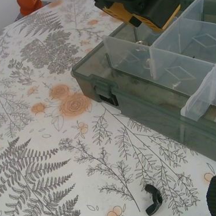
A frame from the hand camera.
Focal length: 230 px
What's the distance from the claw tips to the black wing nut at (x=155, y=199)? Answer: 0.127 meters away.
